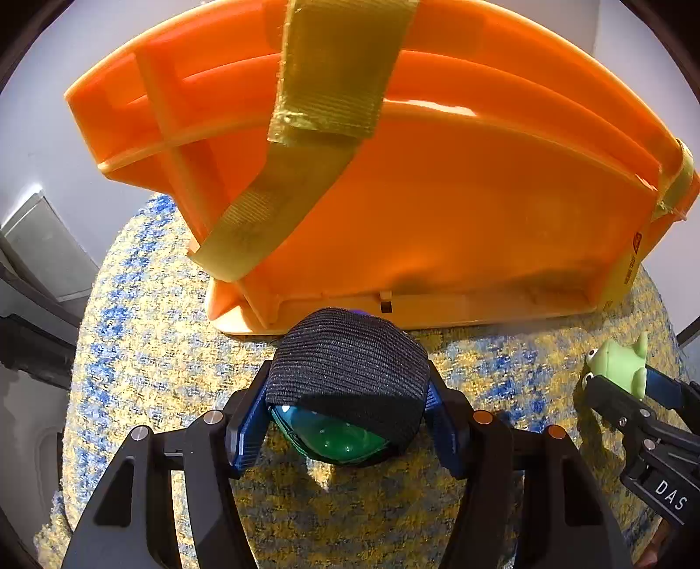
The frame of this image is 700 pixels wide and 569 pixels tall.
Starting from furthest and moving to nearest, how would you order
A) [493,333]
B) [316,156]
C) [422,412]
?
[493,333], [422,412], [316,156]

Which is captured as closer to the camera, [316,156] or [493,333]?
[316,156]

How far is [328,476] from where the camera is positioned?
98mm

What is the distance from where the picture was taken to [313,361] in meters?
0.082

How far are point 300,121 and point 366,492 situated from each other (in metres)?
0.132

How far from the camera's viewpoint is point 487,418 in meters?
0.068

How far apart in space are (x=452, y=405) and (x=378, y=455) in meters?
0.030

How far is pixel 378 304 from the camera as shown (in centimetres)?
13.3

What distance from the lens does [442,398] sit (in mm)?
81

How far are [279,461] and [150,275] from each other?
165 mm

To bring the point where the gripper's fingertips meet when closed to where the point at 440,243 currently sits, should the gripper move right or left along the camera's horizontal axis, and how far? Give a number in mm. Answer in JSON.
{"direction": "right", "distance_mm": 38}

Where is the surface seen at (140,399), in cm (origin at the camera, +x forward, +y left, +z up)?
(11.6, 12.6, -6.5)

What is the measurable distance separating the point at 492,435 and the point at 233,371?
120mm

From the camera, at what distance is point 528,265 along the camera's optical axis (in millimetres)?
116

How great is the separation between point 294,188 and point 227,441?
7.1 centimetres

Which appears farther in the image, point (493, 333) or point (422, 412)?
point (493, 333)

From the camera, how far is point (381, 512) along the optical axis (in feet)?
0.287

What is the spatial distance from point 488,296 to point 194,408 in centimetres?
16.8

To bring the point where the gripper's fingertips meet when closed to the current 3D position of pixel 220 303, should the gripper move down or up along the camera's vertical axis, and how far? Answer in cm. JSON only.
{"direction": "up", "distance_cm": 2.9}

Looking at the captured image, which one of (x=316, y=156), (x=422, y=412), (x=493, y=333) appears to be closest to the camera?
(x=316, y=156)

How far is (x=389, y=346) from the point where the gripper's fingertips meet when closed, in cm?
4.8

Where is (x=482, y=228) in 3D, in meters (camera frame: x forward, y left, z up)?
(0.098, -0.054, 0.026)

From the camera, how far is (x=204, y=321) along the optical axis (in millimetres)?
143

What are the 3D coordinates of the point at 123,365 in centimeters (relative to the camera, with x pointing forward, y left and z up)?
(12.8, 15.2, -4.9)

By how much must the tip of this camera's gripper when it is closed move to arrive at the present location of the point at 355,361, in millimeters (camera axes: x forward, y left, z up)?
(-49, -2, 13)

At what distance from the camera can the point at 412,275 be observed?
0.406ft

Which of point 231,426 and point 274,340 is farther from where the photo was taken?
point 274,340
